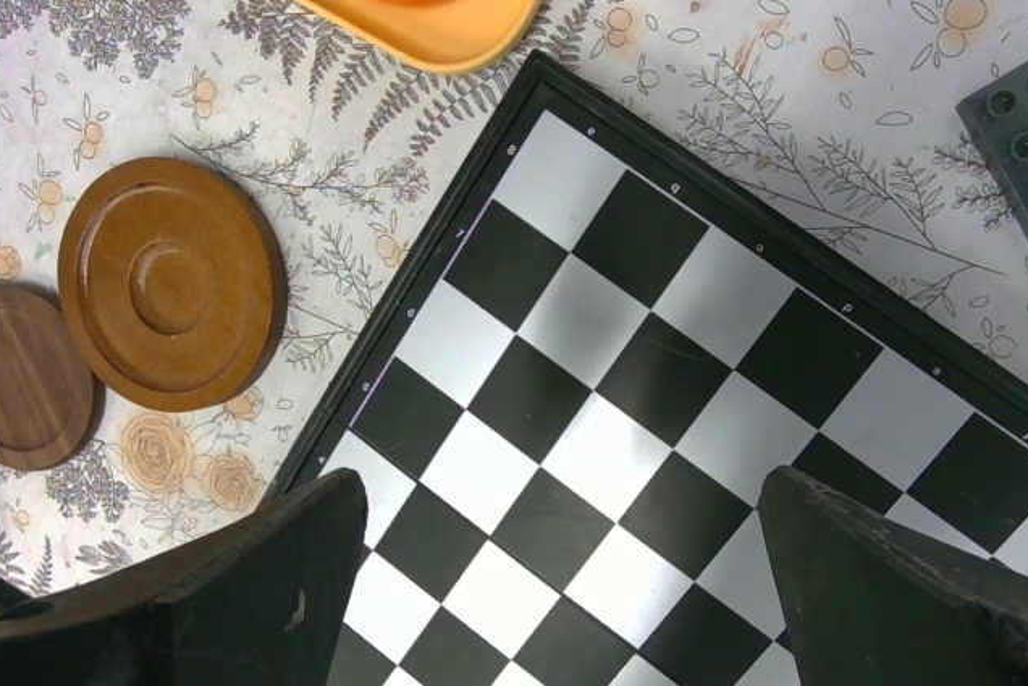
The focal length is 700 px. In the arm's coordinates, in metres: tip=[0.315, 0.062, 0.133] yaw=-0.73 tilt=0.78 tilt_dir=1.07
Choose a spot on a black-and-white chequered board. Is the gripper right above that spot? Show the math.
Black-and-white chequered board: at (650, 405)
Spot straight below the gripper: (630, 411)
Offset right in the image ≈ 0.007 m
Offset up in the image ≈ 0.003 m
Image right, in the arm's axes = (cos(yaw), sin(yaw)) = (cos(-0.73), sin(-0.73)) = (0.745, -0.667)
Image up, in the arm's axes = (-sin(yaw), cos(yaw)) = (0.667, 0.745)
Move = offset right · image right + offset up · image up = 0.007 · (0.745, -0.667) + 0.003 · (0.667, 0.745) = (0.007, -0.002) m
New position = tip + move = (0.315, 0.062) + (0.007, -0.002) = (0.322, 0.060) m
Distance to move = √(0.007² + (-0.002)²) = 0.007 m
Lined up (within 0.02 m)? 0.007 < 0.02, so yes
